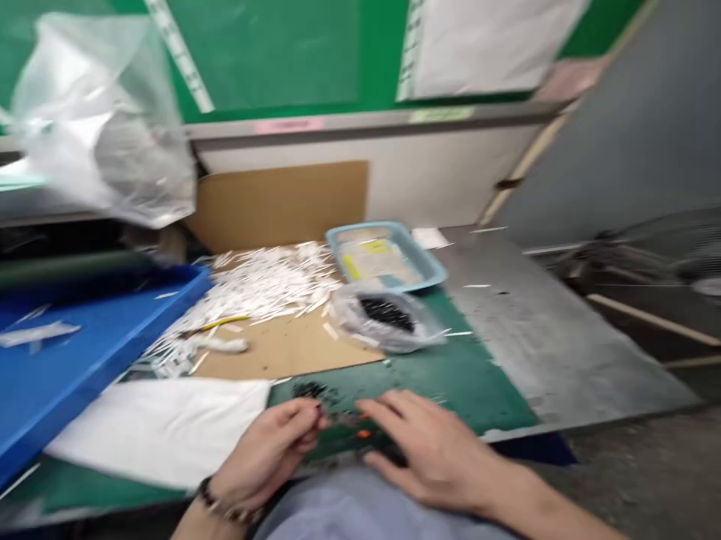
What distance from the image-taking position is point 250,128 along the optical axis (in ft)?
1.23

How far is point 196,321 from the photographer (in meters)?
0.48

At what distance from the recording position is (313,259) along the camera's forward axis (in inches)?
24.78

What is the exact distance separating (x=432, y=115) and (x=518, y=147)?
0.26 metres

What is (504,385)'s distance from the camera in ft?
1.44

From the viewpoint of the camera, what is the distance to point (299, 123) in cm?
38.9

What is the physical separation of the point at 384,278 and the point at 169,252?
18.63 inches

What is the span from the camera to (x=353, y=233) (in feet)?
2.22

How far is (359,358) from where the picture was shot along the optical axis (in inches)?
17.59

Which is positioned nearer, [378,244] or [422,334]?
[422,334]

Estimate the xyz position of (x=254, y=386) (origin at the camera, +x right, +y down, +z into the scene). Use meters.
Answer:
(-0.183, 0.266, 0.393)

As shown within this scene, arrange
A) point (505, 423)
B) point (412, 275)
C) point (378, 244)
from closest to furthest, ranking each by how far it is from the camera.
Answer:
point (505, 423), point (412, 275), point (378, 244)

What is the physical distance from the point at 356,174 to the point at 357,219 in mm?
167

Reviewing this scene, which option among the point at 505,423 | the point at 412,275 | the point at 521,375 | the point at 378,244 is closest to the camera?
the point at 505,423

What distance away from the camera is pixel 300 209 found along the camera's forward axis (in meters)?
0.58

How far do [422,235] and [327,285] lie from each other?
1.223 feet

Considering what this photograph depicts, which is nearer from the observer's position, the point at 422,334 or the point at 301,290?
the point at 422,334

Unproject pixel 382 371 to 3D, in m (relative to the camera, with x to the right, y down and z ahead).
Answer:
(0.040, 0.247, 0.440)

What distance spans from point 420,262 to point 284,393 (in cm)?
45.9

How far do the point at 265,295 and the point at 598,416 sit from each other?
671 mm

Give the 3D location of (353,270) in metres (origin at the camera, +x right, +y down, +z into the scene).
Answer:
(-0.020, 0.001, 0.600)

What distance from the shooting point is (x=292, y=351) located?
1.476ft
